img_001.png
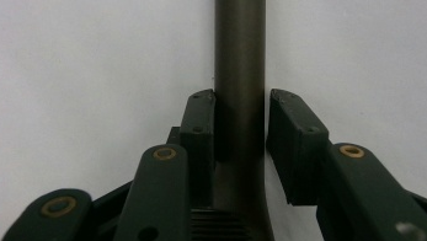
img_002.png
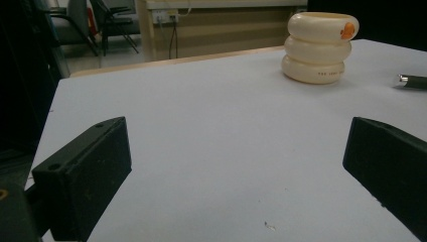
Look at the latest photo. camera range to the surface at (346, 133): 23.5 centimeters
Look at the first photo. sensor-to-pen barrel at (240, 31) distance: 8.7 centimeters
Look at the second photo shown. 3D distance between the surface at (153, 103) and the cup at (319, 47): 25.5 centimeters
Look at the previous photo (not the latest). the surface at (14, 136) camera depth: 11.7 centimeters
